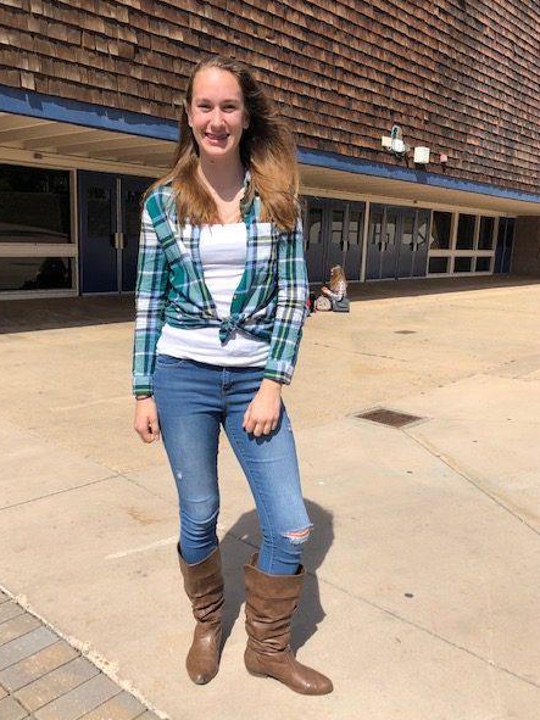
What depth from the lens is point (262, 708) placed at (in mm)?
2042

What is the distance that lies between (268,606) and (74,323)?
7568mm

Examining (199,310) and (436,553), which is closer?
(199,310)

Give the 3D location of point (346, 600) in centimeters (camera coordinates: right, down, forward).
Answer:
(30, 95, 265)

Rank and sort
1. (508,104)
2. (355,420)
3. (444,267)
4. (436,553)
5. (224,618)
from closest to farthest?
(224,618)
(436,553)
(355,420)
(508,104)
(444,267)

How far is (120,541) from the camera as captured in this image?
9.96 feet

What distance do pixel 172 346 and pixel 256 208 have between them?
0.48 m

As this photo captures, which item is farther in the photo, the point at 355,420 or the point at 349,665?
the point at 355,420

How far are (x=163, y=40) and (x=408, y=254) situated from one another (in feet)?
40.4

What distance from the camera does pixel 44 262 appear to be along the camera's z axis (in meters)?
10.8

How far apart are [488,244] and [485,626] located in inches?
881

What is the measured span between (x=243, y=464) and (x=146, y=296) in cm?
61

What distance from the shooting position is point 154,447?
14.0ft

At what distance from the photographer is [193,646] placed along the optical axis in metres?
2.23

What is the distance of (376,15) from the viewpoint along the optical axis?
11.3m

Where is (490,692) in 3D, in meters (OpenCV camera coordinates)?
(0.70, 1.06, 2.14)

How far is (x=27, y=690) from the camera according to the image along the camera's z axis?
208 cm

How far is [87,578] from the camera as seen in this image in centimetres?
272

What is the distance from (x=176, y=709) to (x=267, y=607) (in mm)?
402

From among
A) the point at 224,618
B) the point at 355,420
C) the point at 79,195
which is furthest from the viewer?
the point at 79,195

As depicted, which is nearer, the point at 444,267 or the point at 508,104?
the point at 508,104

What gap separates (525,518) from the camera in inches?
136

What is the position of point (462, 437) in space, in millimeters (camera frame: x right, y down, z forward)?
(1370, 554, 4747)
